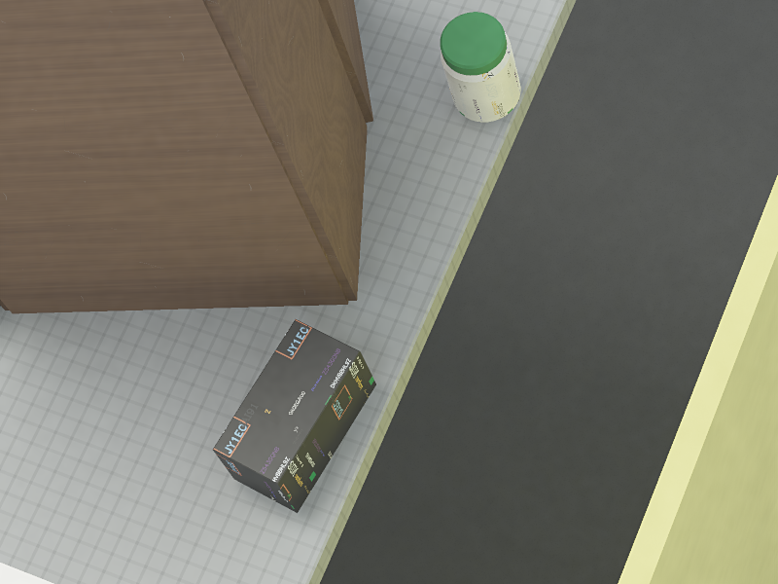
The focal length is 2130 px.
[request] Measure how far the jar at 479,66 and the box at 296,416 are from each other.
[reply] About 0.33 meters apart.
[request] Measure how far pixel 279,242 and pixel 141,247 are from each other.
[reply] About 0.11 meters apart.
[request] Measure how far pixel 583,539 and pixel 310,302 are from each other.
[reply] About 0.95 meters apart.
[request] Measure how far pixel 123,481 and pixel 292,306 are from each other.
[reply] About 0.21 meters apart.
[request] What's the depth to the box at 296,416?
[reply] Somewhere near 1.69 meters.
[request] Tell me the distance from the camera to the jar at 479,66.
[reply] Depth: 1.77 meters.
